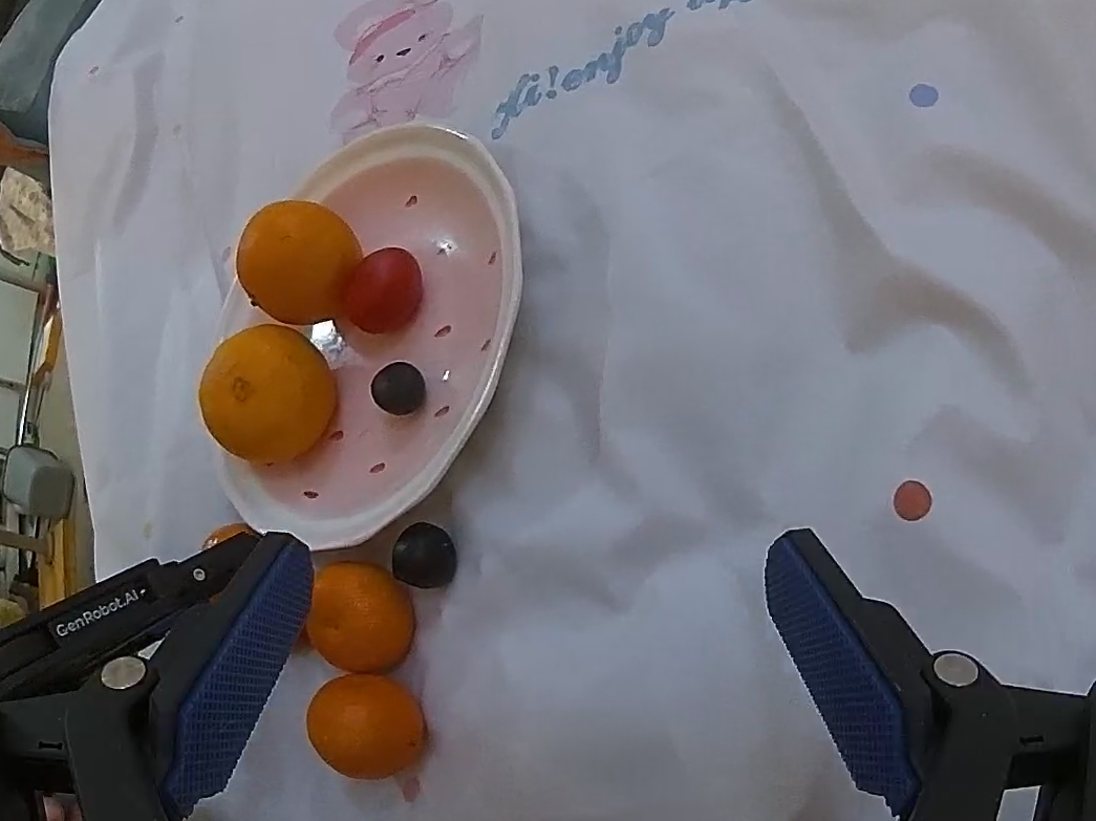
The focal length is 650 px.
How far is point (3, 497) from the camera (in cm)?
163.8
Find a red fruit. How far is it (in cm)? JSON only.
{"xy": [386, 285], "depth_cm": 26.8}
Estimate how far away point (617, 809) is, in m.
0.16
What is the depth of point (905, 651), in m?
0.07
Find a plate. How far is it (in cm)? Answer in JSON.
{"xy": [427, 190], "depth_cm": 29.3}
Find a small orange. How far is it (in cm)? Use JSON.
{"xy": [363, 720], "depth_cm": 19.7}
